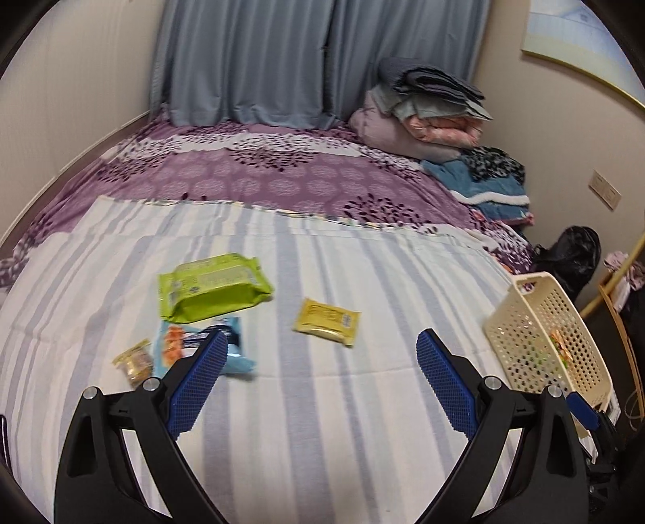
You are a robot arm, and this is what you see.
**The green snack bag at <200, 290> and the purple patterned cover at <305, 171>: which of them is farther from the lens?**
The purple patterned cover.

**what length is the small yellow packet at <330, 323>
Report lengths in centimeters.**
7.3 cm.

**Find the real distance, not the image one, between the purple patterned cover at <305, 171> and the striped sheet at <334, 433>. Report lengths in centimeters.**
77.4 cm.

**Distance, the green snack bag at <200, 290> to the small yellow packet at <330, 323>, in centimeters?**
16.3 cm.

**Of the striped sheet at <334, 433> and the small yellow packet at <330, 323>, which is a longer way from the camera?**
The small yellow packet.

